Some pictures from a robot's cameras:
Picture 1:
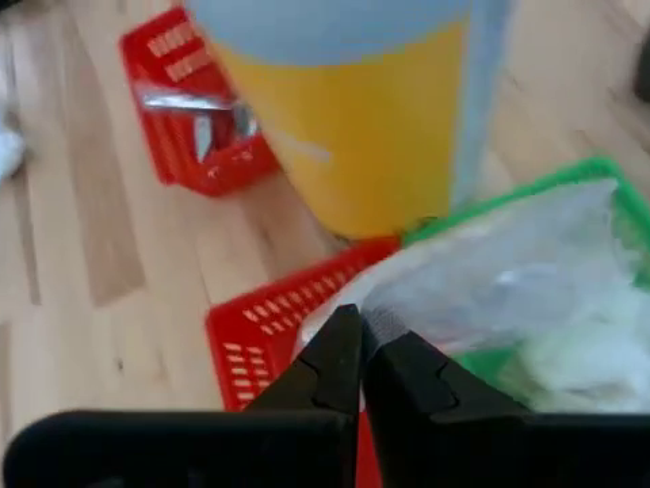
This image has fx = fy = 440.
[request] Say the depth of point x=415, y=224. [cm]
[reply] I'd say 22.5 cm.
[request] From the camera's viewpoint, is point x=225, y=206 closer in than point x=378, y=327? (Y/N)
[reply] N
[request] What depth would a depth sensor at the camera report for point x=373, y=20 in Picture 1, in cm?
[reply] About 10.5 cm from the camera.
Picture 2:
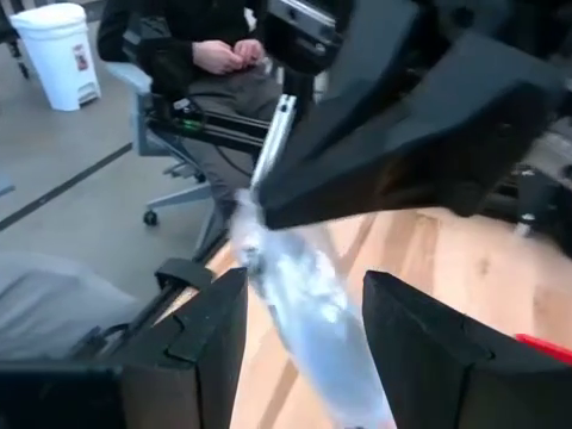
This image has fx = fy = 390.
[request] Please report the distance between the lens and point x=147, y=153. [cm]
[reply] Roughly 141.9 cm from the viewpoint.
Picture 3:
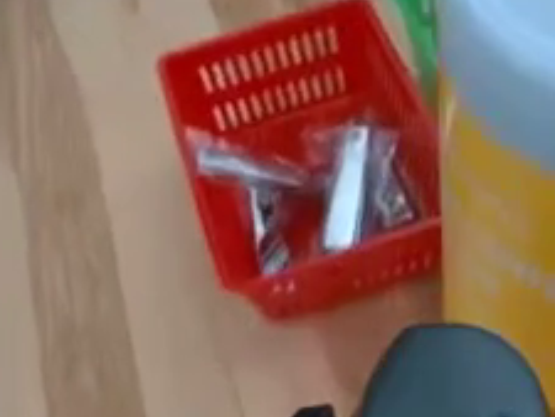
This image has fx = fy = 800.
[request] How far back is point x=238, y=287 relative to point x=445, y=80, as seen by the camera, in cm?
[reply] Estimated 12.7 cm.
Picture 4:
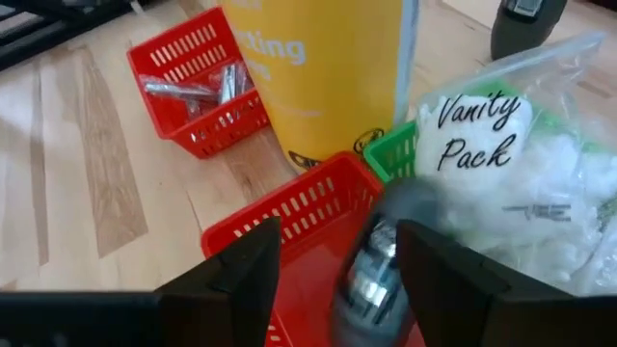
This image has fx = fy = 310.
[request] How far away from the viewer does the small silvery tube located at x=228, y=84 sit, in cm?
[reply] About 32.1 cm from the camera.
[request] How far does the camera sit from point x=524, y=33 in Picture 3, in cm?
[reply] I'd say 17.1 cm.
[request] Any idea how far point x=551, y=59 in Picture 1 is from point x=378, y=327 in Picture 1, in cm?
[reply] Best guess: 30.6 cm.
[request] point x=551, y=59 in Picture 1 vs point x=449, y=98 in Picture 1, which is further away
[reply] Point x=551, y=59 in Picture 1 lies farther out.
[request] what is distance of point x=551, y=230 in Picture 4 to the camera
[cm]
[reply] 14.9 cm, roughly.
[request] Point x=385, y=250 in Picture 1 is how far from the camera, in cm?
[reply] I'd say 23.6 cm.
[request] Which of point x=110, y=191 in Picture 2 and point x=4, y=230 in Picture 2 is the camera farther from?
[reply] The more distant is point x=110, y=191 in Picture 2.
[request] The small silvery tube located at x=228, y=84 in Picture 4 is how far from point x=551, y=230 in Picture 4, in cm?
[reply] About 28.9 cm.
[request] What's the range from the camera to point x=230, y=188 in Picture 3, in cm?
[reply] Depth: 40.4 cm.
